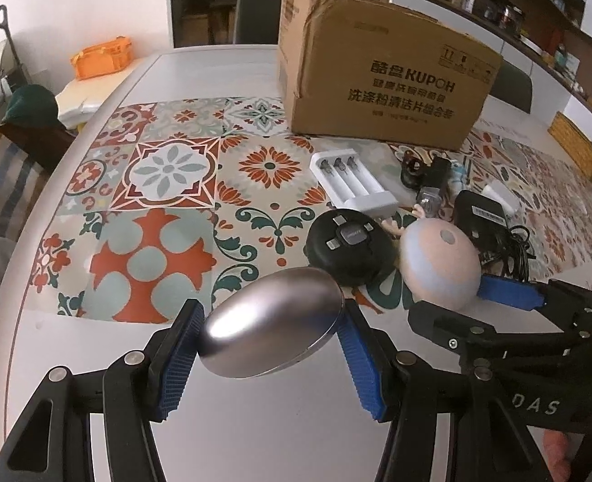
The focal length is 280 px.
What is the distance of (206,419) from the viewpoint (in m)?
0.119

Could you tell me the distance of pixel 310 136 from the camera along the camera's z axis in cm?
27.7

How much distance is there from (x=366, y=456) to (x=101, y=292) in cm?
19.0

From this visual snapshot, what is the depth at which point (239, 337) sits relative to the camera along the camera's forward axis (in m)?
0.083

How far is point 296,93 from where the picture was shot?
0.232 meters

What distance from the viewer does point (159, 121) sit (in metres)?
0.269

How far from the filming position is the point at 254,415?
0.125 metres

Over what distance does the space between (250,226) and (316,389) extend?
118 millimetres

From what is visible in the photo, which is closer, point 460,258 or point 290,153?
point 460,258

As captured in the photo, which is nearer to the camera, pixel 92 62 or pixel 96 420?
pixel 96 420

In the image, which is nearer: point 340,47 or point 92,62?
point 340,47

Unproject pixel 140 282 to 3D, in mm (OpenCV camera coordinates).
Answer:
(-99, 28, 158)

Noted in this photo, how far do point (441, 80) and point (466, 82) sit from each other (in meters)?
0.034

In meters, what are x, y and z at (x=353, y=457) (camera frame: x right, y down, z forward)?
(0.034, 0.117, 0.115)

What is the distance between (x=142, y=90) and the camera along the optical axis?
323 millimetres

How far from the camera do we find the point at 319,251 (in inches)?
6.52

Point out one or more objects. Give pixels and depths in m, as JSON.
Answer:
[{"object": "silver oval case", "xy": [272, 326], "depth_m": 0.084}, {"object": "bare white table", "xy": [249, 447], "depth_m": 0.114}, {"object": "patterned mat", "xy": [164, 206], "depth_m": 0.197}]

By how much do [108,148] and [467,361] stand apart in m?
0.334
